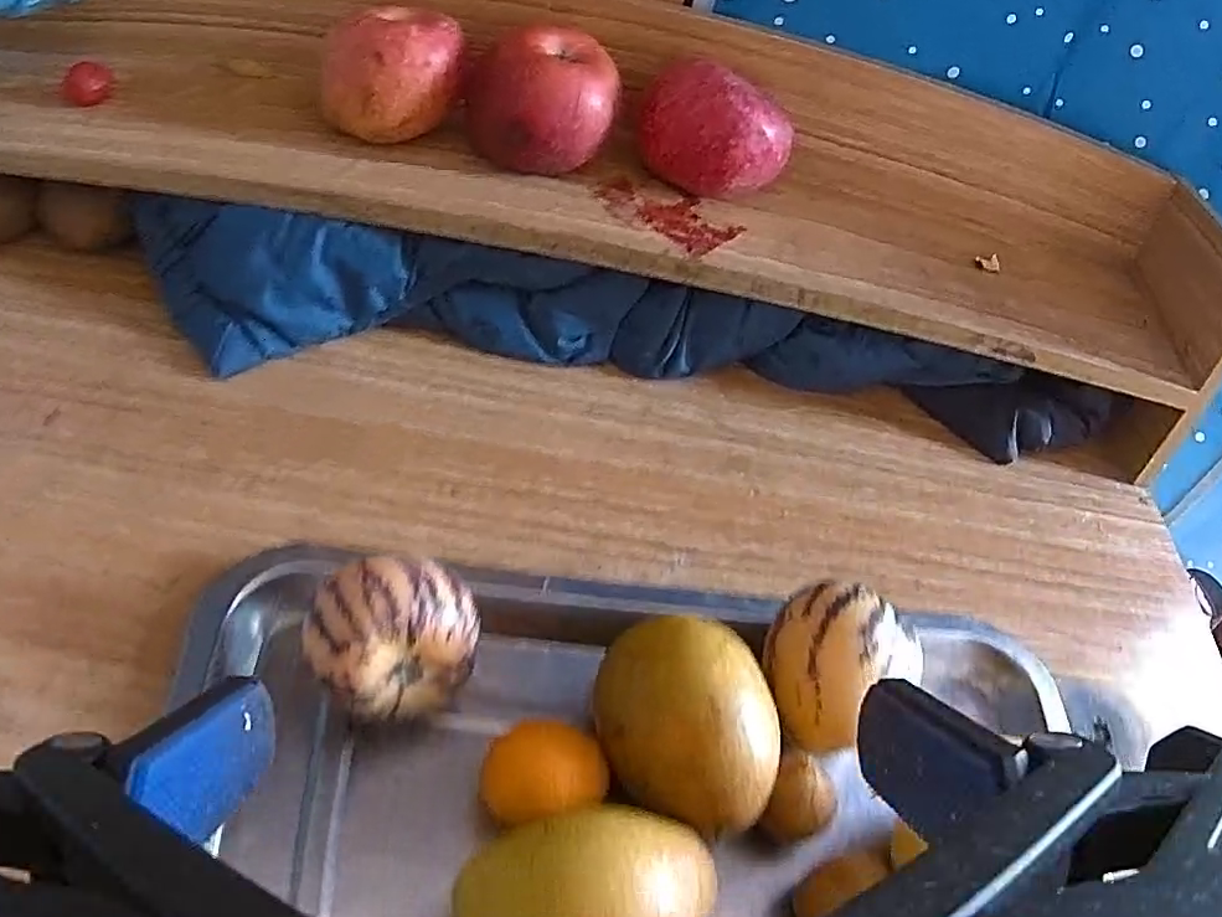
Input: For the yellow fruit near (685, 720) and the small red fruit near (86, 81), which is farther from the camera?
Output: The small red fruit.
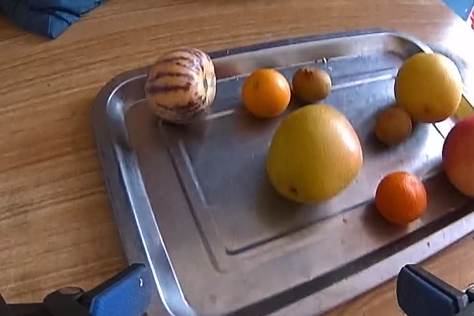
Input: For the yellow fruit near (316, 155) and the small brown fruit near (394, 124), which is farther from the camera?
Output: The small brown fruit.
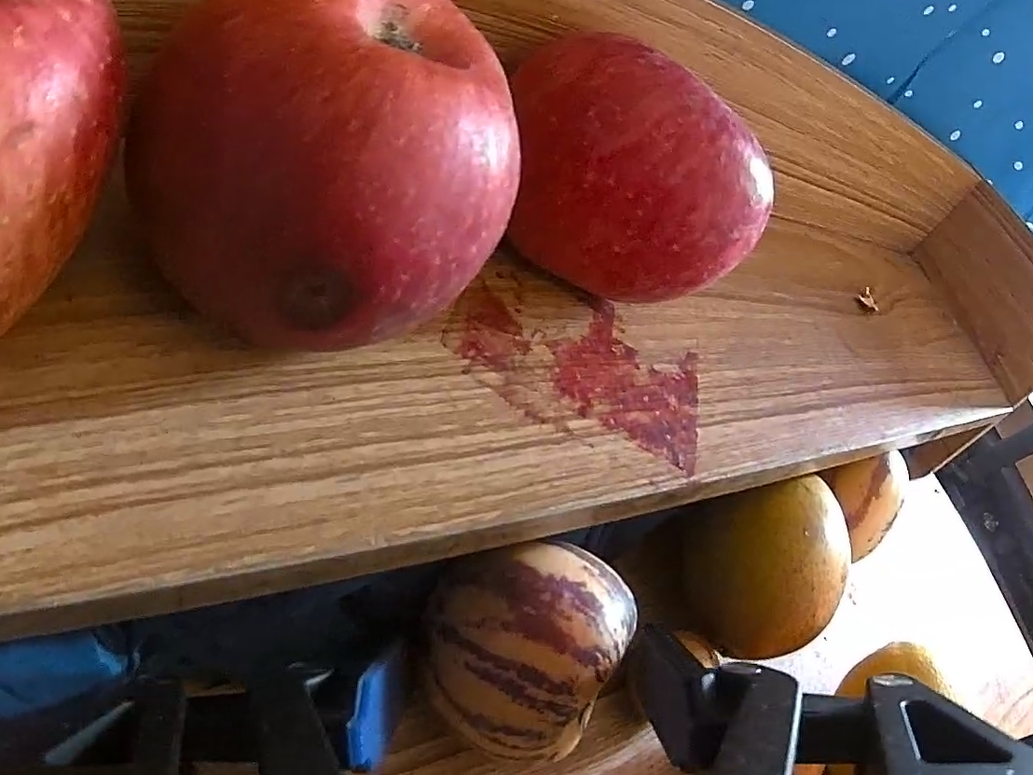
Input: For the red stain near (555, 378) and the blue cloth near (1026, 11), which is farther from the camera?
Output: The blue cloth.
